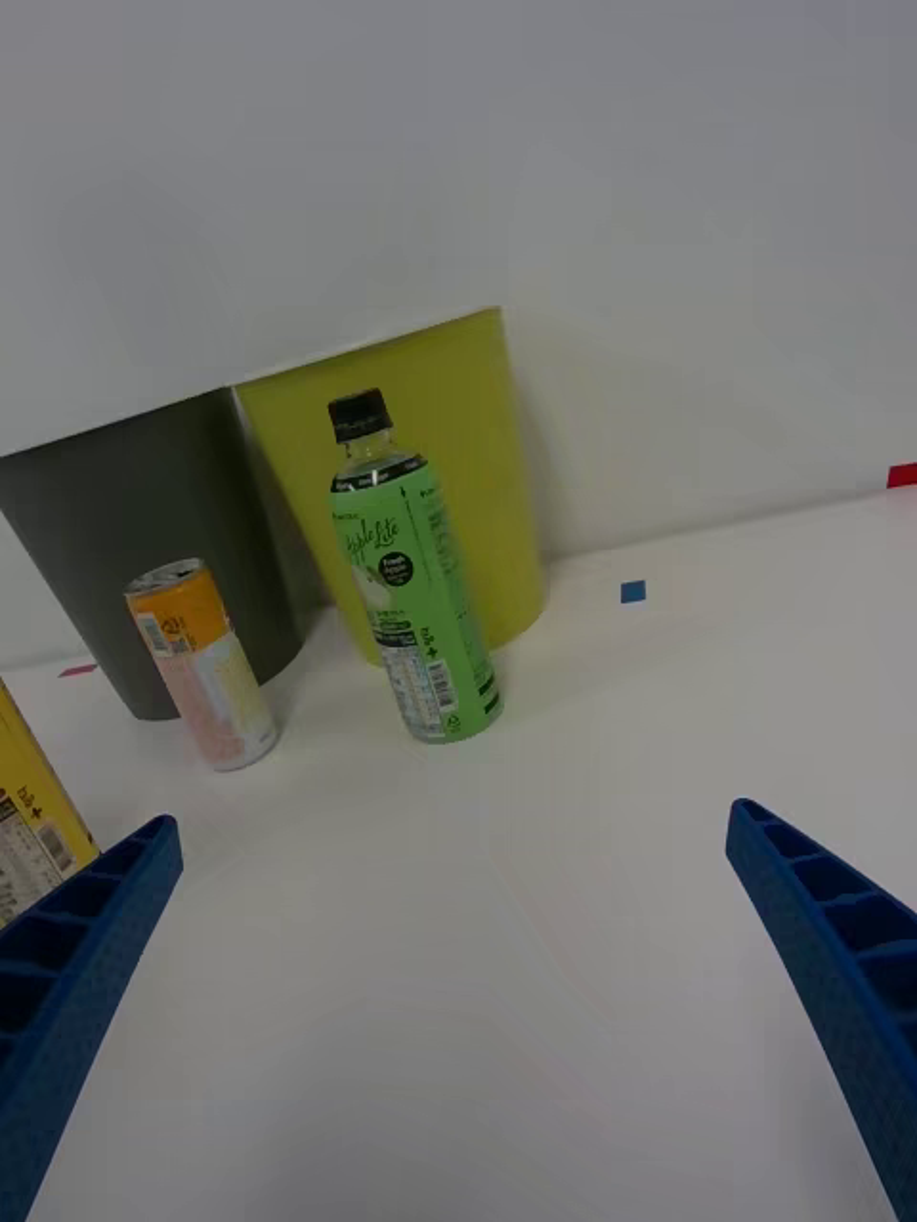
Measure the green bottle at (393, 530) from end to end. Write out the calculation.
Physical size ≈ 20.6 cm
Opposite edges: (354, 396), (456, 740)
Apparent size = √((456 − 354)² + (740 − 396)²) = 359 px
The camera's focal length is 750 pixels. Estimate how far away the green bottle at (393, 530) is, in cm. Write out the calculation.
Distance = focal length × physical size / apparent size = 750 × 20.6 / 359 = 43.0 cm
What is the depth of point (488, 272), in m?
0.589
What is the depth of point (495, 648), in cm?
55.7
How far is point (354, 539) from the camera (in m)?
0.408
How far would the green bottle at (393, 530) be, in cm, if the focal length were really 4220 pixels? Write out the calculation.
Distance = focal length × physical size / apparent size = 4220 × 20.6 / 359 = 242.2 cm
